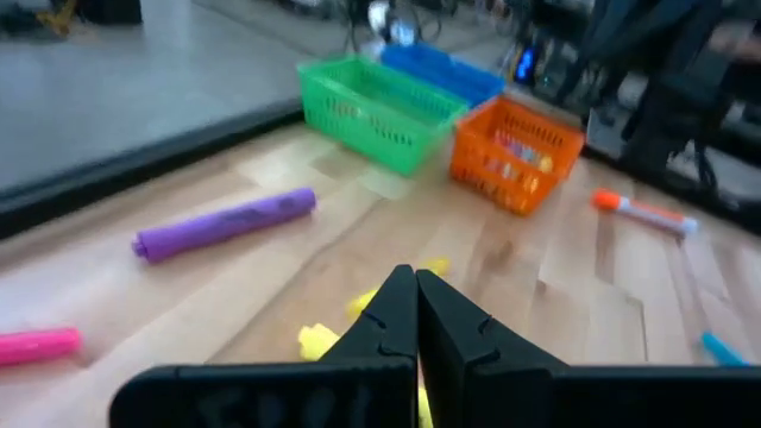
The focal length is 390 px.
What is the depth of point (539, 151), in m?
0.461
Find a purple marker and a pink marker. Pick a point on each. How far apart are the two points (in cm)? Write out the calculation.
Purple marker: at (159, 243), depth ≈ 21.7 cm
Pink marker: at (27, 346), depth ≈ 16.4 cm
Gap across the image ≈ 4.8 cm
Depth gap = 21.7 - 16.4 = 5.3 cm
Total distance = √(gap across the image² + depth gap²) = √(4.8² + 5.3²) = 7.2 cm
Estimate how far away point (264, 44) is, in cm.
289.9
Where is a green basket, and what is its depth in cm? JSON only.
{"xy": [378, 111], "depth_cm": 34.2}
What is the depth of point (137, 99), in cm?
189.0
